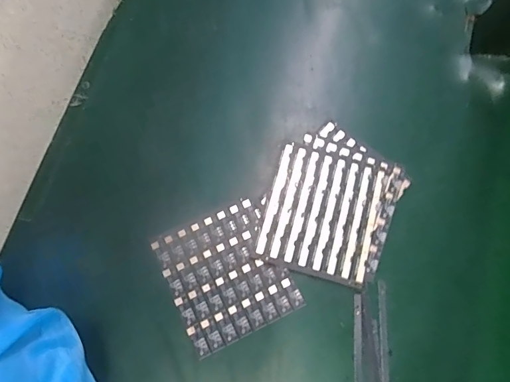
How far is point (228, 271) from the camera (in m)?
0.329
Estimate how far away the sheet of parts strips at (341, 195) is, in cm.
34.6
